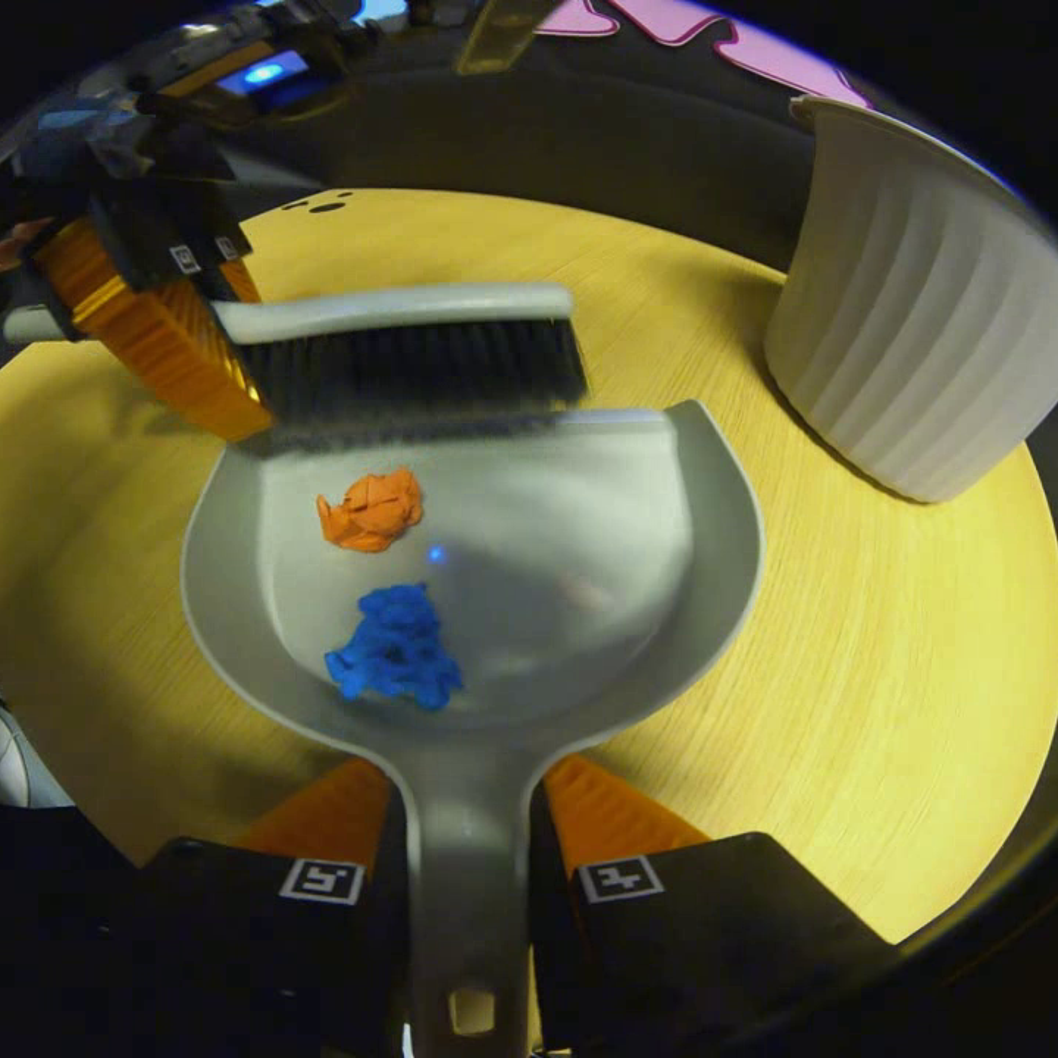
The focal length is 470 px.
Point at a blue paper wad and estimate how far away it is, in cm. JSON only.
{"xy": [398, 664], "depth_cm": 14.5}
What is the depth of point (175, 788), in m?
0.124
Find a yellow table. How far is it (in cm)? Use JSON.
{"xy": [842, 706], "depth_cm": 12.4}
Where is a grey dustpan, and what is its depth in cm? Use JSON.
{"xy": [551, 588], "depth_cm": 15.7}
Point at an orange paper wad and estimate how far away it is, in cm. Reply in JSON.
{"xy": [371, 510], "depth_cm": 16.7}
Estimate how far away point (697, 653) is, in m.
0.122
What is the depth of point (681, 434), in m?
0.167
